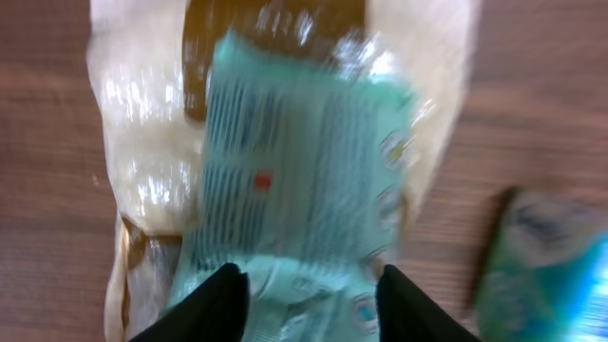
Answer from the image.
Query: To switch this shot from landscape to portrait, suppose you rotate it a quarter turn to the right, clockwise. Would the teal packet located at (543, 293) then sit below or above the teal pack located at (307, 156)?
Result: below
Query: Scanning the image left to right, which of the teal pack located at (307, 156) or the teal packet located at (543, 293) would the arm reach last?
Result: the teal packet
